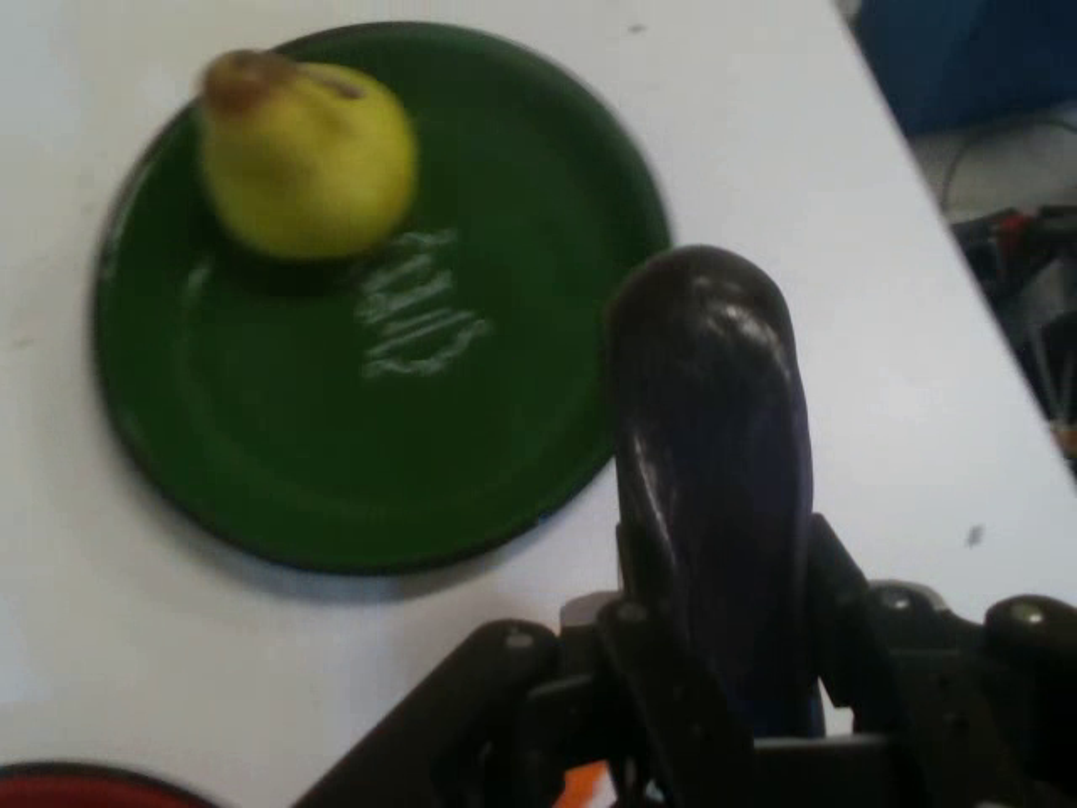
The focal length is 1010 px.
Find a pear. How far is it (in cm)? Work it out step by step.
Pixel: (307, 155)
Endpoints: (197, 155), (416, 155)
Size in the image = 416 - 197 = 219 px
Actual size ≈ 8.0 cm
Distance from the camera = focal length · actual size / size in the image = 1010 · 8.0 / 219 = 36.9 cm
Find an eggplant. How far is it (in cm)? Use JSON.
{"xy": [707, 457], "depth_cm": 16.1}
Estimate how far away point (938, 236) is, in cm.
42.3
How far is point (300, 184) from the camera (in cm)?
36.9
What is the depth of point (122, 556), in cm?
38.2
